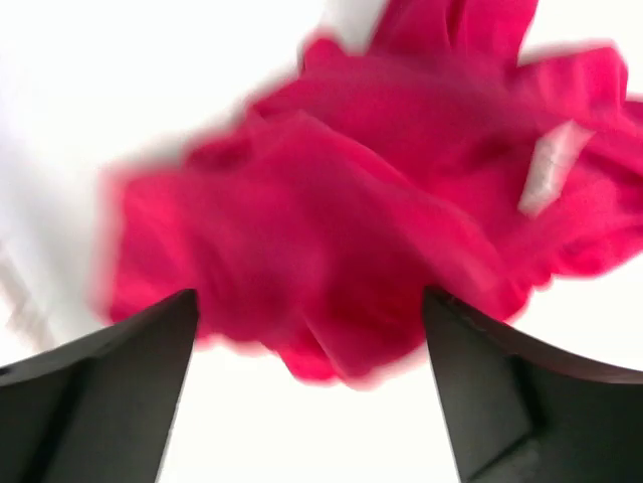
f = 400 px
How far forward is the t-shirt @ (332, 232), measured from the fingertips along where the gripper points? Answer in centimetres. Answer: 2.4 cm.
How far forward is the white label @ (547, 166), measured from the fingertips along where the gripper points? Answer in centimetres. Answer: 4.4 cm.
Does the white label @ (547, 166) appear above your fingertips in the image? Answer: Yes.
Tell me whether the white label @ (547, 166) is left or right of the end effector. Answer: Right.
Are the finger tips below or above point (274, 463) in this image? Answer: Above.
